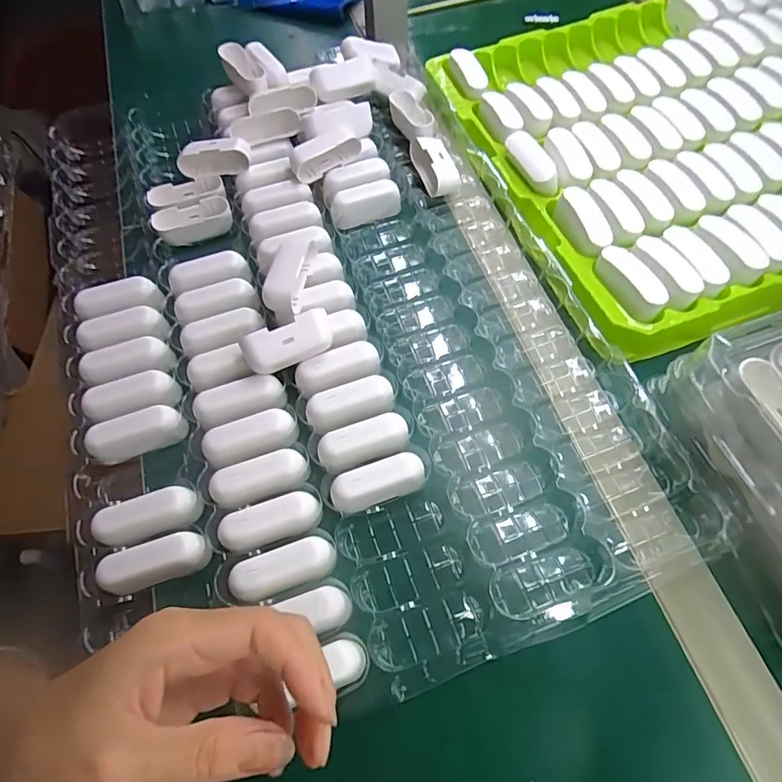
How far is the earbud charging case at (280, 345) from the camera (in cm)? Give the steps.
Edge pixels: (245, 360), (330, 326)
Physical size ≈ 6.5 cm
Size in pixels = √((330 − 245)² + (360 − 326)²) = 92 px
Focal length ≈ 490 px
Distance = focal length × physical size / size in pixels = 490 × 6.5 / 92 = 34.6 cm
